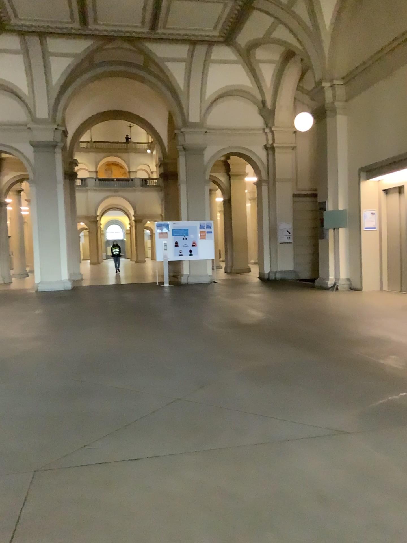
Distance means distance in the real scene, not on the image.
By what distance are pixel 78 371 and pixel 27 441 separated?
4.57 ft

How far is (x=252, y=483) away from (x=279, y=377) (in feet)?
5.32

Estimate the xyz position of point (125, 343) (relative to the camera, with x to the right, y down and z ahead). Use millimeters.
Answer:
(-830, 835, 4824)

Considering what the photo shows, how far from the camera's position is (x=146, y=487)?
76.1 inches

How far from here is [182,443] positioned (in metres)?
2.37

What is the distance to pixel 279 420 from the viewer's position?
2.65 metres

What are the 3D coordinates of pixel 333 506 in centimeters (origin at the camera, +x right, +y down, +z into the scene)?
(51, 94, 176)

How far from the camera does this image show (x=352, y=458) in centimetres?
214

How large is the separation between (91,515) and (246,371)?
2.13 metres

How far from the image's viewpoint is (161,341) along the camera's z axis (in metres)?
4.87

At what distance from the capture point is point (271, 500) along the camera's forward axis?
5.94ft

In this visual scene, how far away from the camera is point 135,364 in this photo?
4.00m

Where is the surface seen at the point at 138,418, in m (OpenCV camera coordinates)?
(-0.40, 0.93, 2.75)

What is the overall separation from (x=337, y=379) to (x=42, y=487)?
87.9 inches

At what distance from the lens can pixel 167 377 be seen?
11.8 ft

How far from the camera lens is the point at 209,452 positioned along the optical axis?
2.26 m
